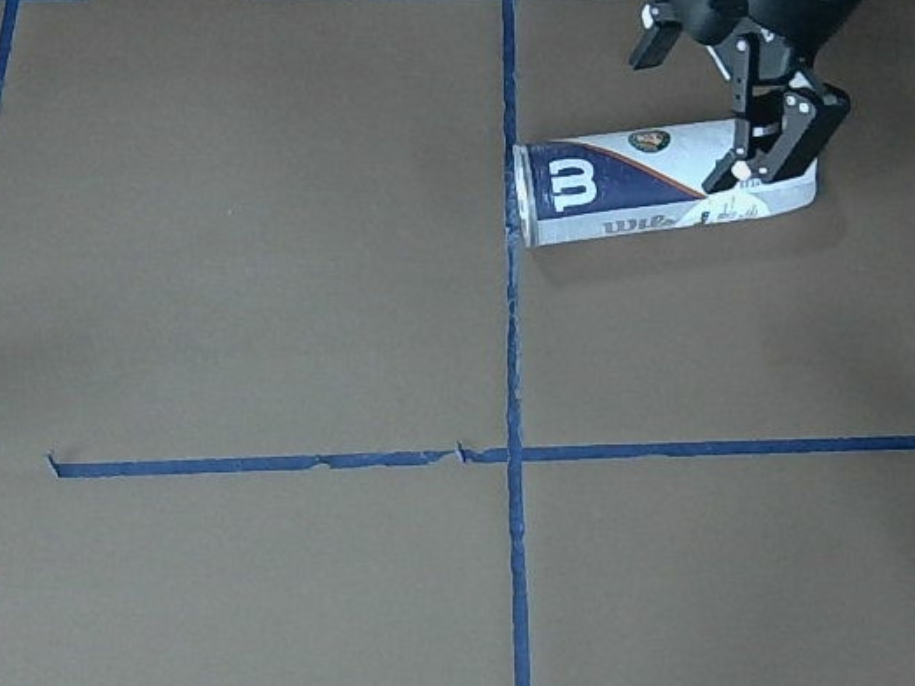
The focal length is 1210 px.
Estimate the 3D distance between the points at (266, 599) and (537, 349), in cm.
24.8
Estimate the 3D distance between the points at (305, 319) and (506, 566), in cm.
23.1
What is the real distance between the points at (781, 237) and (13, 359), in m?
0.56
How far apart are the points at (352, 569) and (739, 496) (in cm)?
26.4
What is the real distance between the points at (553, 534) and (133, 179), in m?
0.42
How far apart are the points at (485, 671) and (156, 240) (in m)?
0.40
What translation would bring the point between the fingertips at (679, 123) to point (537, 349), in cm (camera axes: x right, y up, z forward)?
-9.1, -13.7, 15.7
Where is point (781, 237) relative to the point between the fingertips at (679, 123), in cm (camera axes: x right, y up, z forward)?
9.1, -5.4, 20.9
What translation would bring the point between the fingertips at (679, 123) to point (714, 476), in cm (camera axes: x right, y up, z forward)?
3.2, -22.4, 12.3
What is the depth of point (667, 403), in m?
0.85
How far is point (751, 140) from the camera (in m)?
0.65
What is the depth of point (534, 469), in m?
0.83
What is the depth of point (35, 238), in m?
0.88
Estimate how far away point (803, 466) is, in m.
0.84
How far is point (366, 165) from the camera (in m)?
0.92
